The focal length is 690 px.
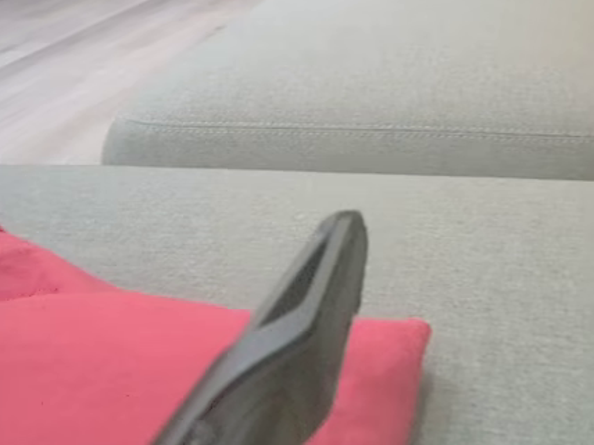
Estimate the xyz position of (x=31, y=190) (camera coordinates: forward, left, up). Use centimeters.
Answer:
(48.7, 16.0, 2.1)

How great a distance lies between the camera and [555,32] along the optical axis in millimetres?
704

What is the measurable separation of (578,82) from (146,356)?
0.499 metres

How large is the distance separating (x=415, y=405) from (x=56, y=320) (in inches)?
4.76

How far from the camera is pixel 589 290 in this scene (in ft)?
0.948

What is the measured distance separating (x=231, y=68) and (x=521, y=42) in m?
0.295

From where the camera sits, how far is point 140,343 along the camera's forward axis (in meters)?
0.238

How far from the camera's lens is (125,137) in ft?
2.269

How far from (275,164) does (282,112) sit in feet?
0.160

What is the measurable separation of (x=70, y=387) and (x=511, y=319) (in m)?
0.160

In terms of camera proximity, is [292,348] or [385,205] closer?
[292,348]

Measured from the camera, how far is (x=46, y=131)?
5.261 feet

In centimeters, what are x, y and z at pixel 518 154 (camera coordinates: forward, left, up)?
(56.1, -18.5, 5.7)

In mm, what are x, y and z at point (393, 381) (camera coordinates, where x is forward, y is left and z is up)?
(229, -31, -53)

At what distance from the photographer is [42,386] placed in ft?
0.760

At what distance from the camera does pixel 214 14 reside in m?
2.394

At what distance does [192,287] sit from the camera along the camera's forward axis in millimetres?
342

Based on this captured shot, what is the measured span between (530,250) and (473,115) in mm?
282

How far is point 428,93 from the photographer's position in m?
0.612
